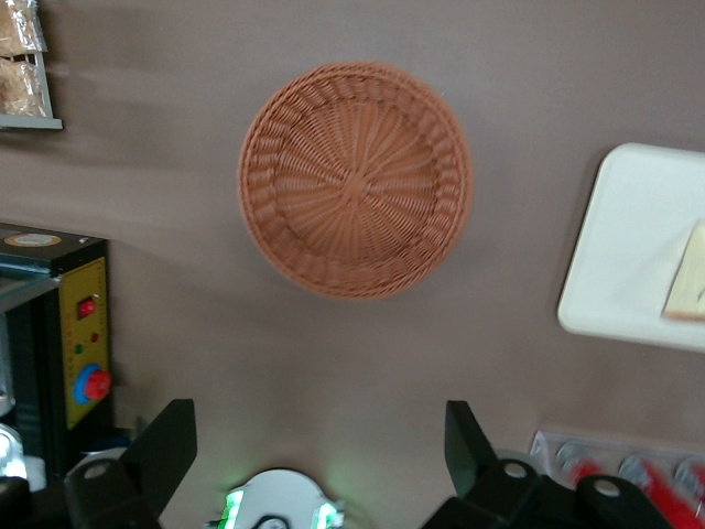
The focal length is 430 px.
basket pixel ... [355, 180]
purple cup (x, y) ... Not in view.
